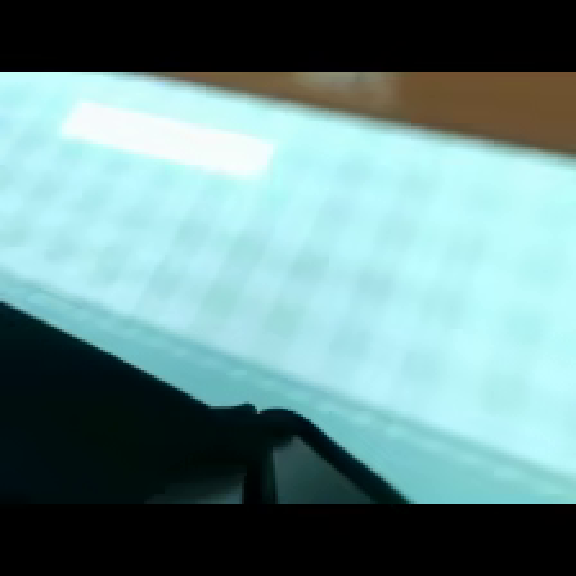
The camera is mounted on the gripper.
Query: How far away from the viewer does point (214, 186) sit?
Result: About 75.2 cm
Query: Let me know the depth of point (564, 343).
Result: About 57.8 cm
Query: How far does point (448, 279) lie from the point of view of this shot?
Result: About 63.3 cm
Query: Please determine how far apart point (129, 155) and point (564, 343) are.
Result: About 57.3 cm
